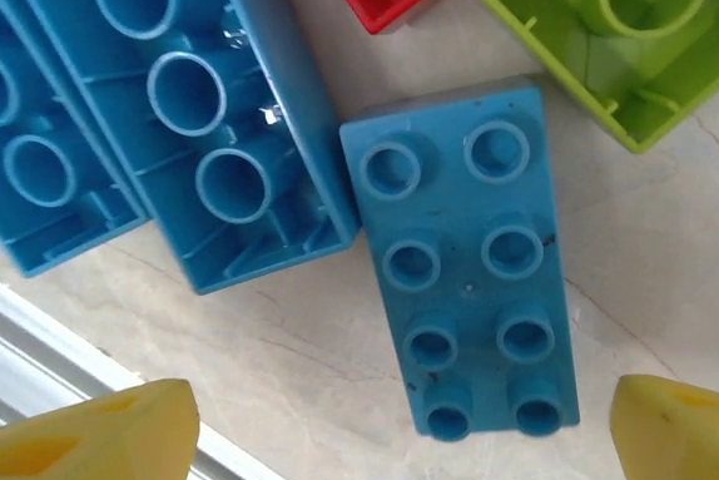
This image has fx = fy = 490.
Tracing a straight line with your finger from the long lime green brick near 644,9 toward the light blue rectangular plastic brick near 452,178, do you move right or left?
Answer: Left
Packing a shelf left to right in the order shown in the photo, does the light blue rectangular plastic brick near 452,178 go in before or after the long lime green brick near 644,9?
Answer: Before
